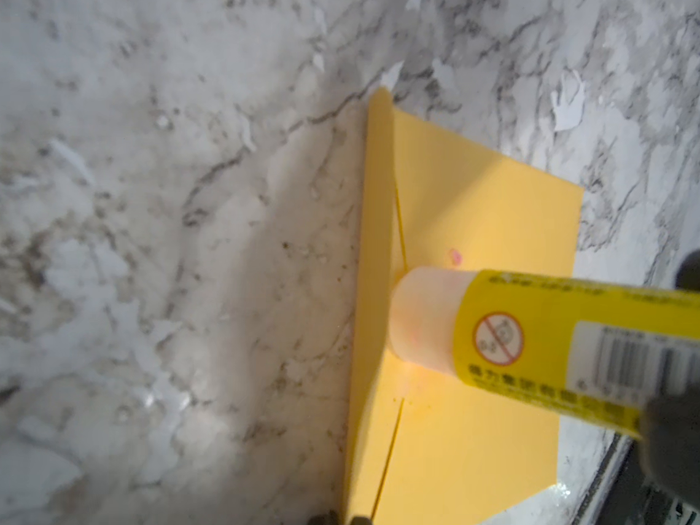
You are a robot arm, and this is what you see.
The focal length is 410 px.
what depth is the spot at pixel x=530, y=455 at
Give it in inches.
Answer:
~5.7 in
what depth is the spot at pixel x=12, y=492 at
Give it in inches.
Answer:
~2.2 in
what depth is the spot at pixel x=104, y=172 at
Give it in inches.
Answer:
~2.5 in
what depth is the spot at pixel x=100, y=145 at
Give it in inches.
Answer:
~2.4 in
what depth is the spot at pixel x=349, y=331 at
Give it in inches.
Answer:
~3.7 in
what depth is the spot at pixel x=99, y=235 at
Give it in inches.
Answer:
~2.4 in
